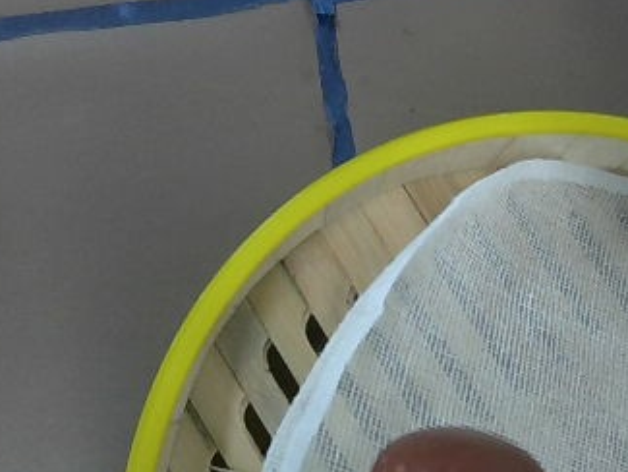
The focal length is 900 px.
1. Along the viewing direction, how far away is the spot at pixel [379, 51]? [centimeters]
The z-distance from the camera to the spot at pixel [379, 51] is 35.9 centimeters.
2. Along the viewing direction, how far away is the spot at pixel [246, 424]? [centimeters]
The z-distance from the camera to the spot at pixel [246, 424] is 24.8 centimeters.
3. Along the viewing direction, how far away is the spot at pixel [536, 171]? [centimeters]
The z-distance from the camera to the spot at pixel [536, 171] is 24.2 centimeters.
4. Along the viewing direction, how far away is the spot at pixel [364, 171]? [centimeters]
The z-distance from the camera to the spot at pixel [364, 171] is 24.2 centimeters.
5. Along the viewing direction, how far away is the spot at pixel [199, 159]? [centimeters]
The z-distance from the camera to the spot at pixel [199, 159] is 35.1 centimeters.
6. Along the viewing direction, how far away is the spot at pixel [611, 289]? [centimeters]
The z-distance from the camera to the spot at pixel [611, 289] is 25.0 centimeters.
